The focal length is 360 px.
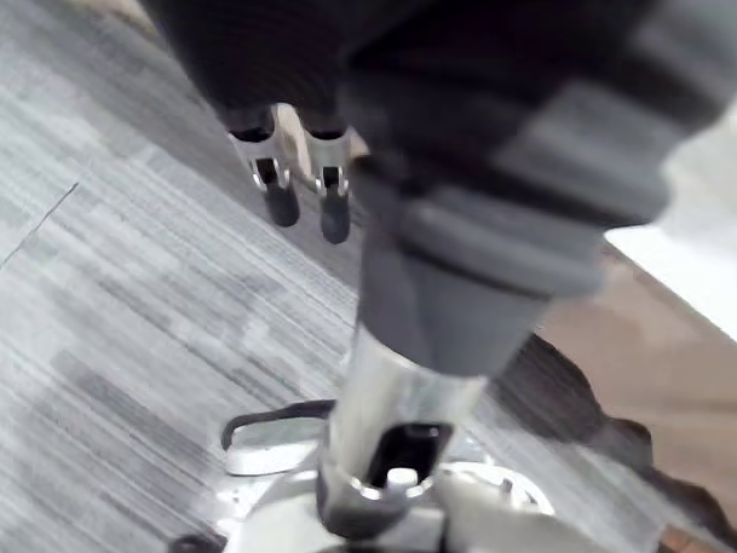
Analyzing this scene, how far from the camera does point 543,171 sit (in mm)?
50

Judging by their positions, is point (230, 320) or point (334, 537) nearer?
point (334, 537)

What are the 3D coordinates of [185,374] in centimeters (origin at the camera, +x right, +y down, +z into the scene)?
(-24.4, 13.1, 48.9)

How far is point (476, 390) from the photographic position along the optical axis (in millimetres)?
79

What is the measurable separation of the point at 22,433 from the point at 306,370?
1.145ft

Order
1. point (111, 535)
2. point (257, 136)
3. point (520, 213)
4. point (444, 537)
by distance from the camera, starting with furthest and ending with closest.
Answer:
point (111, 535)
point (257, 136)
point (444, 537)
point (520, 213)

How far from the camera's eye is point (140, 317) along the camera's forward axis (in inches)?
19.23

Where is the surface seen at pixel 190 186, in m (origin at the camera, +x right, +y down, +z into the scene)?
(-0.249, -0.125, 0.518)

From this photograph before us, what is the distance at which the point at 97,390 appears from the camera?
46.9 centimetres

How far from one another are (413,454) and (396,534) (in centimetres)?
2.7

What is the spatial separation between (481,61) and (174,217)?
0.543m

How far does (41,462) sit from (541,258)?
2.041ft

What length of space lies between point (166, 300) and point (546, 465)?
0.613 meters

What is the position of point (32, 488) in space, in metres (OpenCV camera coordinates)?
(-0.408, 0.257, 0.440)

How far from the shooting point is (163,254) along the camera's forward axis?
0.502 m

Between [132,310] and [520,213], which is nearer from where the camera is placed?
[520,213]

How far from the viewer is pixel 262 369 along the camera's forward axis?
19.97 inches

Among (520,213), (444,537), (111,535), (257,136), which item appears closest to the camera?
(520,213)

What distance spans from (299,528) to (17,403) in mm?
549

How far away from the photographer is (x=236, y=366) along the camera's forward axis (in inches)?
19.75

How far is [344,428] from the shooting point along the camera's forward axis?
0.086 meters

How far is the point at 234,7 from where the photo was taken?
0.214ft
